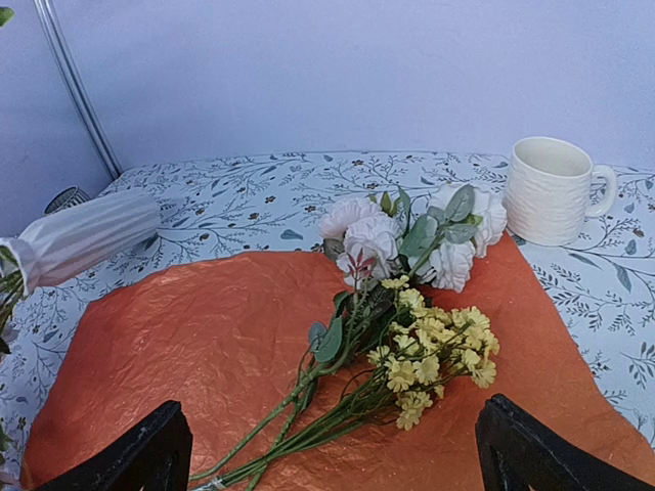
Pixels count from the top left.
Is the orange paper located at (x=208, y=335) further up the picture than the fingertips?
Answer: yes
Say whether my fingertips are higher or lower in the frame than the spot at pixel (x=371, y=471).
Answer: higher
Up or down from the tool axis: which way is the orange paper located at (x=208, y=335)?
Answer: down
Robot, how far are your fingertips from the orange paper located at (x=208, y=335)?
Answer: 23.4cm
